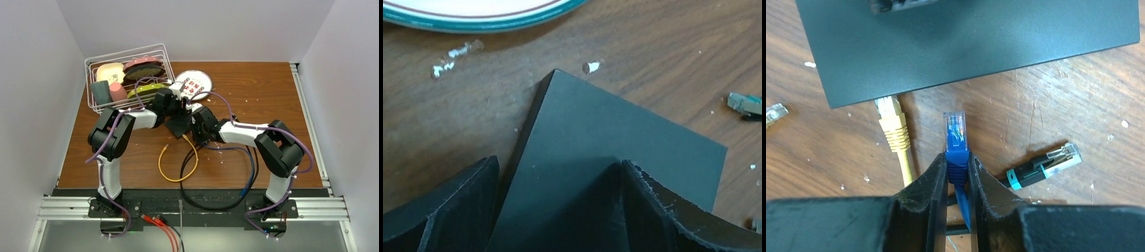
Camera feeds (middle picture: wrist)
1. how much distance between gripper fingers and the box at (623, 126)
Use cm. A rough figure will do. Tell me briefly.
Close to 4 centimeters.
